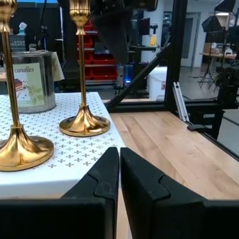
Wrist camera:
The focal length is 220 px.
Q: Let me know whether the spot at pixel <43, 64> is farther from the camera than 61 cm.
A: No
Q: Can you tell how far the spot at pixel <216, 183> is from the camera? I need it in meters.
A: Approximately 0.412 m
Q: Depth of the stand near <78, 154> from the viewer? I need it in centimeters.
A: Approximately 21.5 cm
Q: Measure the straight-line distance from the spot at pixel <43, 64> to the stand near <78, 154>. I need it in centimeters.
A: Approximately 15.9 cm
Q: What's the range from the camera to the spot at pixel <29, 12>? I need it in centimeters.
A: Approximately 401.2 cm
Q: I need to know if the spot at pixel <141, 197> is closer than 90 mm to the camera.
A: Yes
